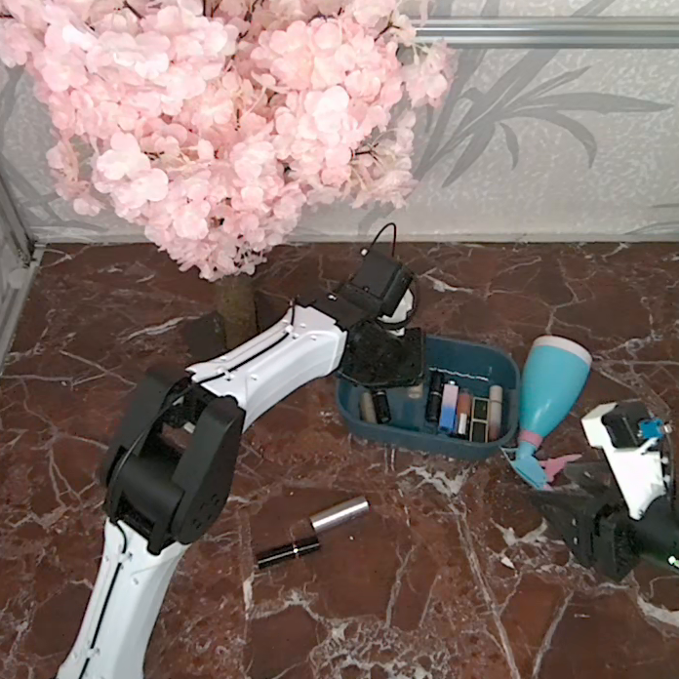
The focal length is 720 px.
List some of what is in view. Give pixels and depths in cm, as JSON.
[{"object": "black silver mascara tube", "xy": [297, 549], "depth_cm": 87.5}, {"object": "silver mascara cap", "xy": [351, 510], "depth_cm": 91.0}, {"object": "pink cherry blossom tree", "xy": [220, 84], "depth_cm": 68.0}]
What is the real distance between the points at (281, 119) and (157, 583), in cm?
43.4
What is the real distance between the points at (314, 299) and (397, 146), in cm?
18.7
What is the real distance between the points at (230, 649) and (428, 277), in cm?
63.3
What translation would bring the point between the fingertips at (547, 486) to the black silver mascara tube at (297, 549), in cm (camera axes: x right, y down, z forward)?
-25.5, 12.1, 17.1
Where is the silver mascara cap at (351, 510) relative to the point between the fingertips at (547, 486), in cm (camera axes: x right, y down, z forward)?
-18.7, 8.3, 20.6
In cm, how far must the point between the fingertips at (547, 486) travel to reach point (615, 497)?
10.4
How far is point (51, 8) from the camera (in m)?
0.49
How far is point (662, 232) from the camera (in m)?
1.26
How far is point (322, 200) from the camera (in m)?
0.78
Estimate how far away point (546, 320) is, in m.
1.13
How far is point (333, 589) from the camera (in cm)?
86.3
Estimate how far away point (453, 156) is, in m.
1.15
